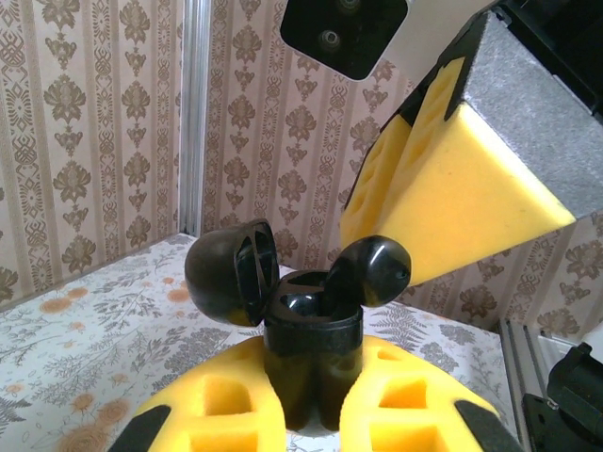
How far does the black earbud at 372,268 lie from the point of view of this shot? Give it in centimetres.
7.3 cm
Work out how far the case at 316,330 is from the camera's viewpoint. Give it in centimetres.
6.6 cm
Distance between the spot at pixel 60,290 and the spot at pixel 520,343 please
Give it in centimetres.
78.5 cm
